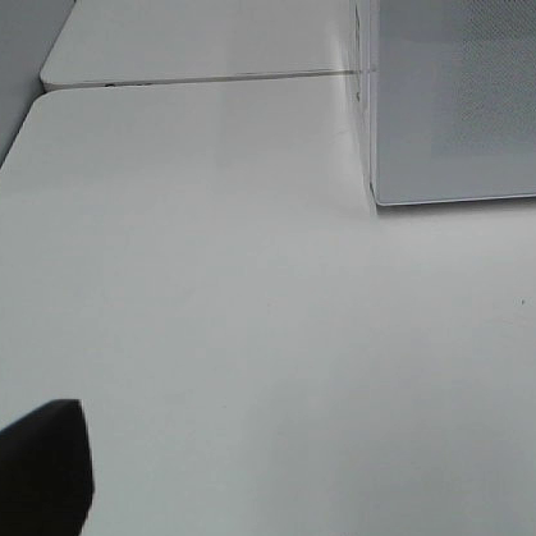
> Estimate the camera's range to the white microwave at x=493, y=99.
0.449 metres.
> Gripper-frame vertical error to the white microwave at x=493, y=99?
0.032 metres up.
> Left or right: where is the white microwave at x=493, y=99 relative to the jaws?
Right.
